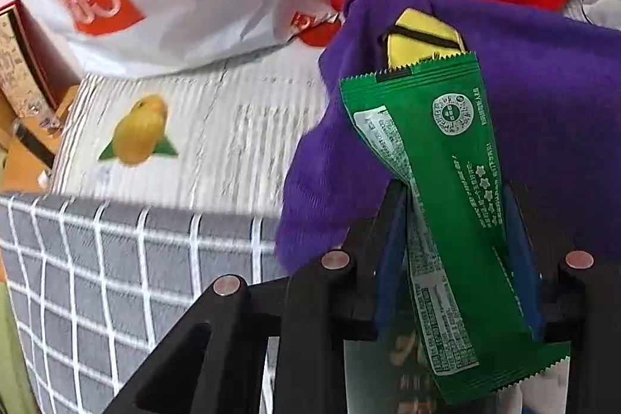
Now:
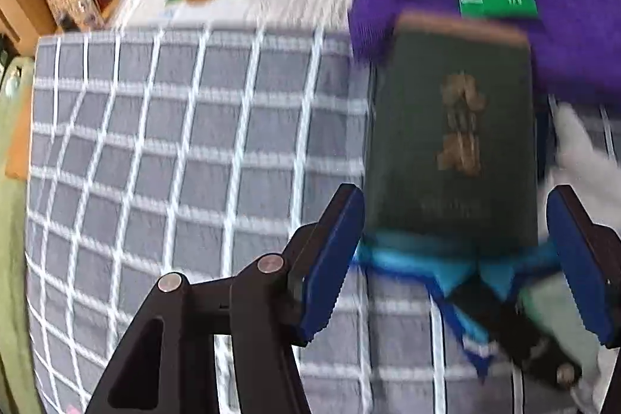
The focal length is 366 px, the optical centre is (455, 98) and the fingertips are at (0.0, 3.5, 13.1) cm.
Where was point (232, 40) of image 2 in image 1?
[169, 234]
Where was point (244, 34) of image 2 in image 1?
[179, 225]
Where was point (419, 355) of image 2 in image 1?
out of view
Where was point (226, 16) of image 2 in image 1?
[160, 192]
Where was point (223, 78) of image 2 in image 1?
[169, 279]
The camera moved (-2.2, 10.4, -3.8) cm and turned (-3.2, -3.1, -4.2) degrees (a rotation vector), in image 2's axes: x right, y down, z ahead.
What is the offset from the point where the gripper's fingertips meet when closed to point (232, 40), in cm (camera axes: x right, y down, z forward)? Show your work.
Match in image 1: (169, 234)
Lens distortion: too large to triangulate
Depth by eye: about 21.5 cm
Right of the camera: about -15.3 cm
Down from the camera: about -3.9 cm
Offset = (right, down, depth) - fingertips = (-15.3, -3.9, 21.5) - (0.0, 3.5, 13.1) = (-15.3, -7.4, 8.4) cm
Between the fingers? no
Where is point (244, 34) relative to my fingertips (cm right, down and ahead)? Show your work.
Match in image 1: (179, 225)
Lens distortion: too large to triangulate
Depth by eye: about 21.8 cm
Right of the camera: about -14.5 cm
Down from the camera: about -4.4 cm
Offset = (right, down, depth) - fingertips = (-14.5, -4.4, 21.8) - (0.0, 3.5, 13.1) = (-14.5, -7.9, 8.7) cm
Between the fingers? no
